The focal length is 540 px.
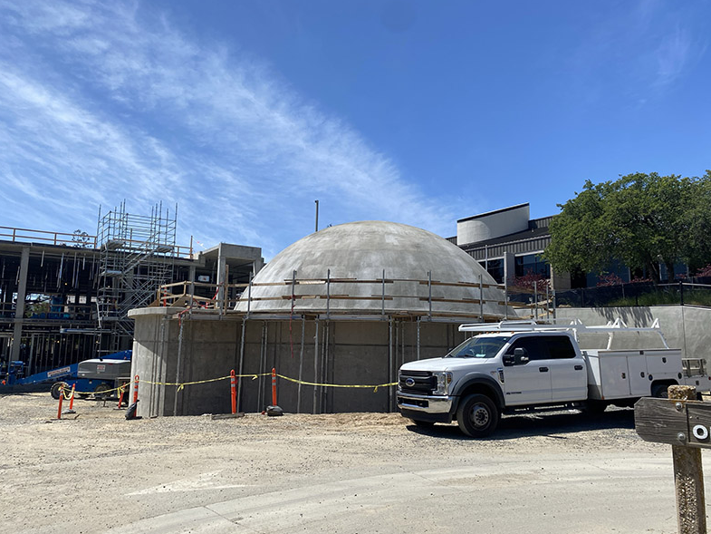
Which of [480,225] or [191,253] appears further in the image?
[480,225]

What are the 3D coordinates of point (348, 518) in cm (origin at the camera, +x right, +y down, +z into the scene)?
(-9, 300, 647)

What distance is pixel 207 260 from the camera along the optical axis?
1780 inches

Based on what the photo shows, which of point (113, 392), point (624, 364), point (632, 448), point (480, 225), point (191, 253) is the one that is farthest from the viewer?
point (480, 225)

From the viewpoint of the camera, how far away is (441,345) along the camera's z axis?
57.9 feet

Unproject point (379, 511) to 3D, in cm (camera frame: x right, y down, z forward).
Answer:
(30, 303, 672)

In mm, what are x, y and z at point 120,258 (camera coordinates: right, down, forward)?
(-16746, -573, 38606)

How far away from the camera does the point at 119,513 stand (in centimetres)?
670

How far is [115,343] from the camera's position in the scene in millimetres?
38569

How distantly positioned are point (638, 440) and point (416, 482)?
21.6 ft

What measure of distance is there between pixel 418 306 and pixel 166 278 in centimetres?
2716

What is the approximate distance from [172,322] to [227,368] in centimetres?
249

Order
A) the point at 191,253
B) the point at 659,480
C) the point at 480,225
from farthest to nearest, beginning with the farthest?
the point at 480,225 → the point at 191,253 → the point at 659,480

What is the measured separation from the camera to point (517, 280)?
1618 inches

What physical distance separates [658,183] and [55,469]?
1222 inches

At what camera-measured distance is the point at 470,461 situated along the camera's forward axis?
9.62m

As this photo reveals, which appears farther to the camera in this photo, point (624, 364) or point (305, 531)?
point (624, 364)

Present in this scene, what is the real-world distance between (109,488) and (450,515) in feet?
16.2

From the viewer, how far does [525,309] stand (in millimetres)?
24869

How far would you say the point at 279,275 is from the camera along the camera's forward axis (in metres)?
19.9

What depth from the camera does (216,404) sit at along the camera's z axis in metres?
18.8

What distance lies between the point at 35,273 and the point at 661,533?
47.9 meters
